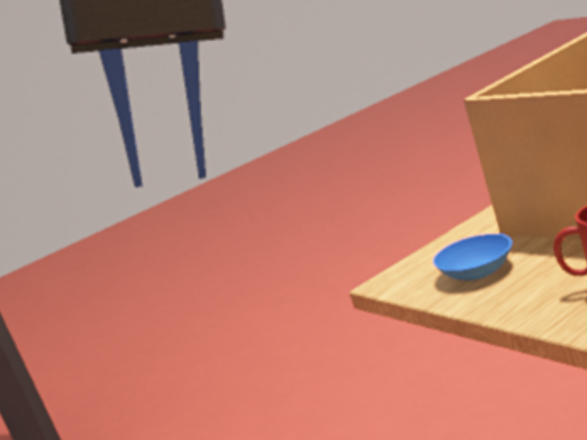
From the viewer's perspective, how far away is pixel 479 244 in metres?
1.33

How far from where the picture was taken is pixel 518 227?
4.456 ft

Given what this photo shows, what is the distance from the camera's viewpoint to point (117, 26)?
26.67 inches

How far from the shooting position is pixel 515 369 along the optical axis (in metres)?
2.46
